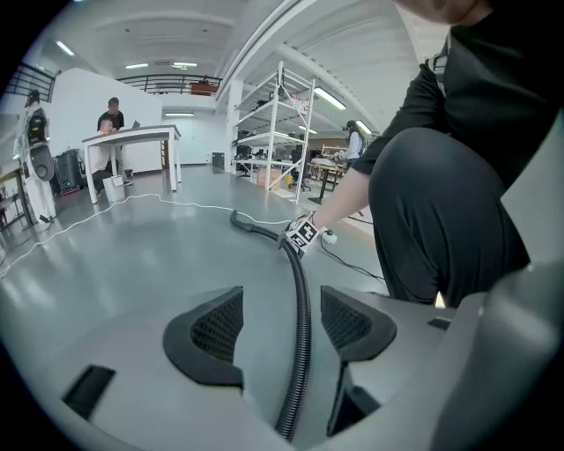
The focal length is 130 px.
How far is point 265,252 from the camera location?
59.3 centimetres

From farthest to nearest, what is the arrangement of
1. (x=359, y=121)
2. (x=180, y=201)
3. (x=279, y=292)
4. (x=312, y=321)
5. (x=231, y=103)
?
1. (x=359, y=121)
2. (x=231, y=103)
3. (x=180, y=201)
4. (x=279, y=292)
5. (x=312, y=321)

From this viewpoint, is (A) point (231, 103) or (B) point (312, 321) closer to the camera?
(B) point (312, 321)

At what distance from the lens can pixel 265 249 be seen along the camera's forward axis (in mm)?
611

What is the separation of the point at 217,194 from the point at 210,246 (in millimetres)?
928

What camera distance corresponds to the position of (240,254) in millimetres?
556

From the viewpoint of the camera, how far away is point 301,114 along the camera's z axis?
1632 mm

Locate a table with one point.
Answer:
(132, 137)

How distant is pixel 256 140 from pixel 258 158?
1.271 ft

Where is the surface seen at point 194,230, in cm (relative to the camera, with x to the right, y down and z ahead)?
(-48.5, 3.9, 65.7)

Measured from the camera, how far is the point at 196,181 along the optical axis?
6.038 feet

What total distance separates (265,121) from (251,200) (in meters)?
1.986

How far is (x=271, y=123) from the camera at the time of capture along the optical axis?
1.425m

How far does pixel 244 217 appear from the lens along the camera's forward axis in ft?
2.905

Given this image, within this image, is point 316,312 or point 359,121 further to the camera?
point 359,121

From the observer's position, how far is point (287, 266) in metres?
0.533

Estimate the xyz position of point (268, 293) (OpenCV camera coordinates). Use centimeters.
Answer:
(-4.6, 23.0, 40.3)

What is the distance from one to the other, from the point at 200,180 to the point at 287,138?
5.117 ft
